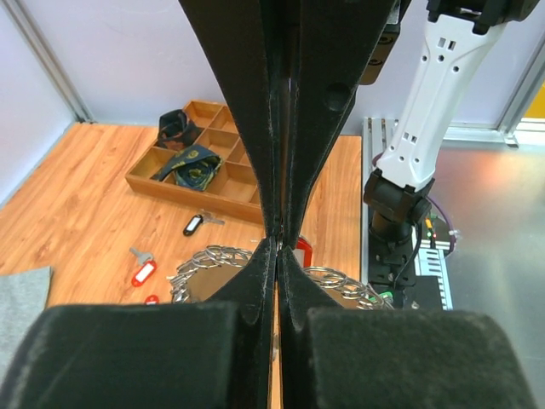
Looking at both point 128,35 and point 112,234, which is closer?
point 112,234

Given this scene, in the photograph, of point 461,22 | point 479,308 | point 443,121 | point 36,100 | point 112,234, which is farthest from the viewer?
point 36,100

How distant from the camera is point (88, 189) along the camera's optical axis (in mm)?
679

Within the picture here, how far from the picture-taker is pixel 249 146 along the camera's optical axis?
0.382 ft

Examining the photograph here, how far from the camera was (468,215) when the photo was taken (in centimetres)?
57.8

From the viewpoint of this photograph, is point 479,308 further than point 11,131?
No

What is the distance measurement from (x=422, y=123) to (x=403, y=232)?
7.67 inches

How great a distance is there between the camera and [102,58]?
0.744 m

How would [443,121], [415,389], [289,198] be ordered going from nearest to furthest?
[415,389] → [289,198] → [443,121]

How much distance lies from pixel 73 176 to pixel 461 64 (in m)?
0.732

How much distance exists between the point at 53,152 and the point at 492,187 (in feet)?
3.079

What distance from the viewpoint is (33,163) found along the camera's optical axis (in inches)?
29.61

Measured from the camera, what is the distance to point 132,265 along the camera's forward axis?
22.02 inches

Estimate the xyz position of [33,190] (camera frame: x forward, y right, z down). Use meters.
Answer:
(0.690, -0.513, -0.036)

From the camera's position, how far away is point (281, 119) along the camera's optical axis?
113 millimetres

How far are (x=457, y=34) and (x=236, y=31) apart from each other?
318mm

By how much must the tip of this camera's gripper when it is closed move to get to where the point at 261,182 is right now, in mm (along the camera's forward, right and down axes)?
(-22, -6, -28)

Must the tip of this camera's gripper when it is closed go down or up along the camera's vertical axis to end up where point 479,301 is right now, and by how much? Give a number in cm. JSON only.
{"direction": "down", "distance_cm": 11.8}

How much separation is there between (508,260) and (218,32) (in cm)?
59.0

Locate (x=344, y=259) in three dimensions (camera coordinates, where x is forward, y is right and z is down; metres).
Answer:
(0.541, 0.108, 0.084)

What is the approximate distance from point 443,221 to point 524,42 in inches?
13.95

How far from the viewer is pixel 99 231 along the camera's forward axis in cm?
61.0

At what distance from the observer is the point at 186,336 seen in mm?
33

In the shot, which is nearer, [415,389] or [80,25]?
[415,389]

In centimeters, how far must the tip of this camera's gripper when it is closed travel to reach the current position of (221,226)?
46.0

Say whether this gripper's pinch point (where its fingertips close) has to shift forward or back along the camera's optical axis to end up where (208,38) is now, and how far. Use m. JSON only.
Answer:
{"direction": "back", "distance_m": 0.062}

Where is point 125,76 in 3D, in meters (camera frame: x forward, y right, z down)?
(0.773, -0.357, -0.307)
